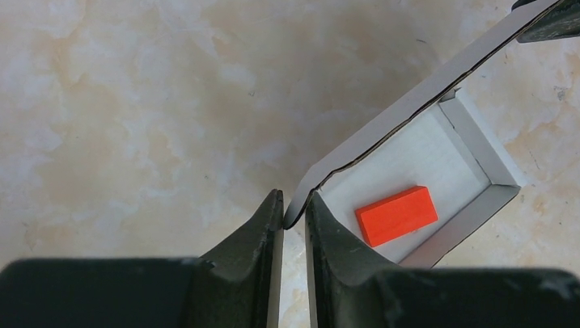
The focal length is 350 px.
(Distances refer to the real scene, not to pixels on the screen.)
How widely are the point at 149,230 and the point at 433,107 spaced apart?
213mm

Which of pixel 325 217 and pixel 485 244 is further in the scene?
pixel 485 244

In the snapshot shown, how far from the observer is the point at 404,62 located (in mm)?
248

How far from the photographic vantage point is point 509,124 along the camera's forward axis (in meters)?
0.257

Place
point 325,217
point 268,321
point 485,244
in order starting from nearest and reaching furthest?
1. point 268,321
2. point 325,217
3. point 485,244

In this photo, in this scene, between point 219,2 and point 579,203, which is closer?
point 219,2

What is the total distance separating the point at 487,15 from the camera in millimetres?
256

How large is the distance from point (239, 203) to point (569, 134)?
255 millimetres

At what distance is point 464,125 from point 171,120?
0.657ft

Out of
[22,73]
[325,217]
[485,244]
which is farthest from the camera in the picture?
[485,244]

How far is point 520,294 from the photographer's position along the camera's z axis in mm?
31

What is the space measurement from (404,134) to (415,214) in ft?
0.184

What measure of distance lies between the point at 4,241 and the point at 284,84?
0.666 feet

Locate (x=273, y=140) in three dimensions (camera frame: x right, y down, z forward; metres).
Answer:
(-0.011, -0.016, 0.237)

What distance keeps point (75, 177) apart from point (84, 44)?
0.087m

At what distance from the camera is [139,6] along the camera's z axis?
0.228 m

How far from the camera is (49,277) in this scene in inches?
1.31

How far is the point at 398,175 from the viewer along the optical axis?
245 millimetres

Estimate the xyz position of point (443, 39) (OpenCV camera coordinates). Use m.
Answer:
(0.113, -0.091, 0.252)

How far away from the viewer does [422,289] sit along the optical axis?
32 millimetres

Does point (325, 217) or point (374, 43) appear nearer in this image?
point (325, 217)

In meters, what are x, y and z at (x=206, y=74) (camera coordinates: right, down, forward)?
(-0.056, -0.060, 0.233)

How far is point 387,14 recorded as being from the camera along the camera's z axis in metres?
0.247
